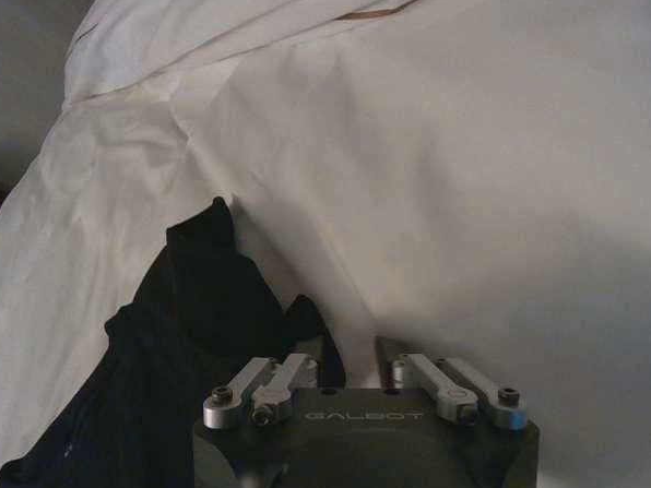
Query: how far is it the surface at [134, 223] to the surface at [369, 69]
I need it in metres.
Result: 0.327 m
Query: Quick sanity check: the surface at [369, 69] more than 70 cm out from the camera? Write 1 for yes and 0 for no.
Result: 0
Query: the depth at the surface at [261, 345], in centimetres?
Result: 25.0 cm
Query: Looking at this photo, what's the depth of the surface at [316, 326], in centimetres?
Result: 25.0 cm
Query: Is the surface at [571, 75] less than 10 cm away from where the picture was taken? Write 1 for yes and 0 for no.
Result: 0
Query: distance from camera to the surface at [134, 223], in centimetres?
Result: 49.2 cm
